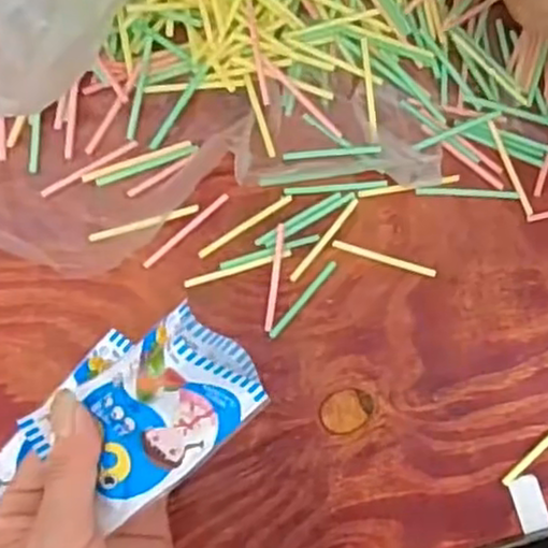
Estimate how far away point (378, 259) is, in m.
0.428
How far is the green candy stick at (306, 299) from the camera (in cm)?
42.1
